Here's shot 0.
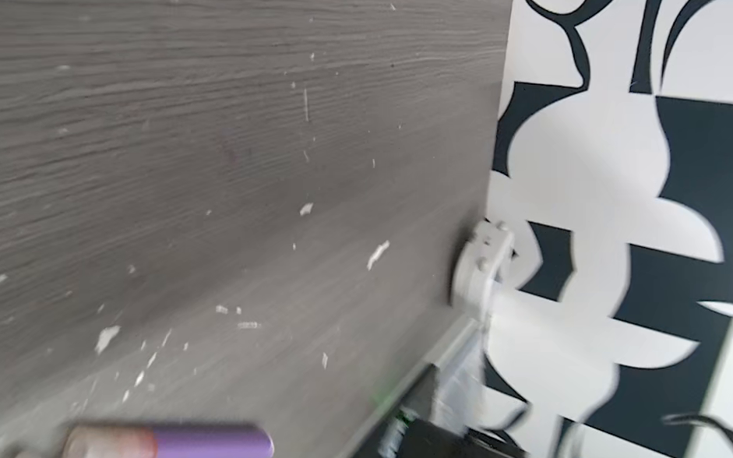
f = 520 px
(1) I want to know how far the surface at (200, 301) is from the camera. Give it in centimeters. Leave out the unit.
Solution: 25.5
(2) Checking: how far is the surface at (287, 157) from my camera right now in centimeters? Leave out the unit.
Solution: 29.3
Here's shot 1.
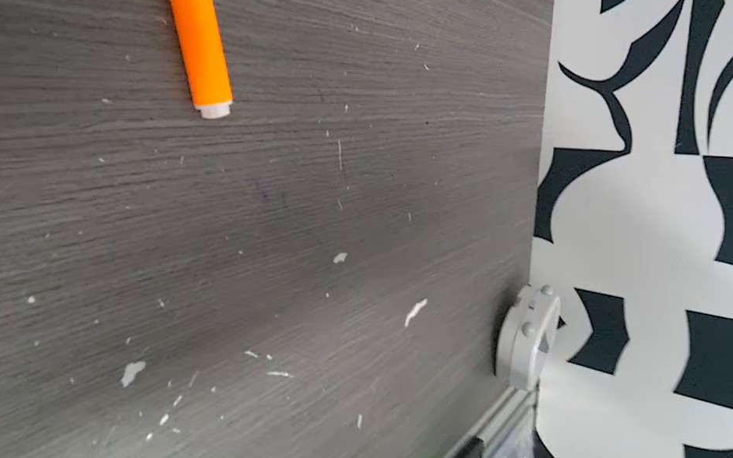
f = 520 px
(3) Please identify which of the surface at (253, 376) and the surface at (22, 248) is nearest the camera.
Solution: surface at (22, 248)
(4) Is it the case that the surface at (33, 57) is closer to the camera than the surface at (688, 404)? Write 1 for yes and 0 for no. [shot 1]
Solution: 1
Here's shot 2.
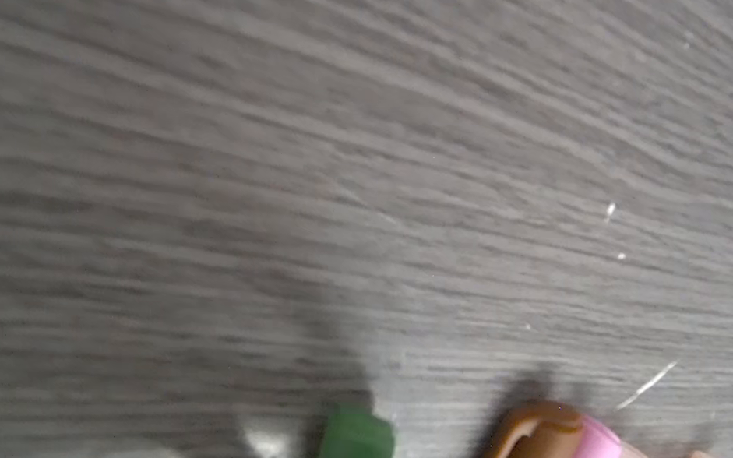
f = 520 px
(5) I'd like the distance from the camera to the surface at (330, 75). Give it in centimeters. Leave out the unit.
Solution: 7.8
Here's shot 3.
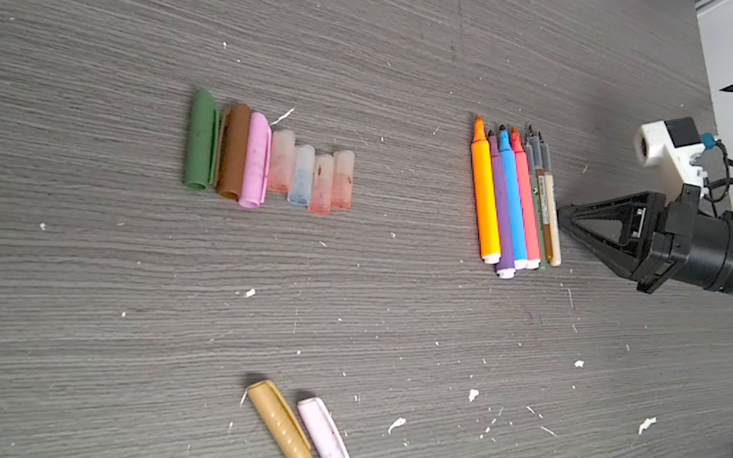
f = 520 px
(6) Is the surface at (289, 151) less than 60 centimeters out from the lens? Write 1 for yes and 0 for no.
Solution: 1
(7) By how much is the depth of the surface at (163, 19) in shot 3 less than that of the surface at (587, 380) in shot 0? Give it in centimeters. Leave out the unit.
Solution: 38.8
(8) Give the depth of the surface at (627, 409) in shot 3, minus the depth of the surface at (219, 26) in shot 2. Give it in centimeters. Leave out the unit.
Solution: 43.9
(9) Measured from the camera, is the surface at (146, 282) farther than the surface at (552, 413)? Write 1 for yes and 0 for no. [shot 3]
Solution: 0
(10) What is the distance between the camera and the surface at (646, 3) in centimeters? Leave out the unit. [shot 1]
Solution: 59.0
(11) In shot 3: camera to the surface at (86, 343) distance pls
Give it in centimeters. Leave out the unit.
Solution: 26.9
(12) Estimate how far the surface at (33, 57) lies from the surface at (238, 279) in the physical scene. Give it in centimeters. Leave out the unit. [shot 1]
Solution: 12.0
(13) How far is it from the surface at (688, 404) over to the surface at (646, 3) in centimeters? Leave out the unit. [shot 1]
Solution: 43.4
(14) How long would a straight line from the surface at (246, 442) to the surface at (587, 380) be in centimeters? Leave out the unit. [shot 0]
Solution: 57.2
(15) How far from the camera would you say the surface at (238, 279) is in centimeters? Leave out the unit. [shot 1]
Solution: 24.9
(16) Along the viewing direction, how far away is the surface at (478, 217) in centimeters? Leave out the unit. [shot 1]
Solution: 48.2
